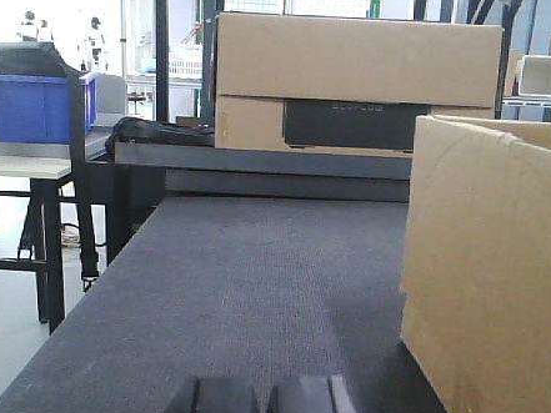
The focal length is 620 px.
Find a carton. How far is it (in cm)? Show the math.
Pixel: (380, 70)
Endpoints: (216, 79), (494, 93)
Size in the image = √((494 - 216)² + (93 - 79)²) = 278 px
Physical size ≈ 50.9 cm
Depth = focal length × physical size / size in the image = 620 × 50.9 / 278 = 113.5 cm
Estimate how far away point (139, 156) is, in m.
1.103
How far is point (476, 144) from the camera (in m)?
0.366
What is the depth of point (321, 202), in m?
1.084
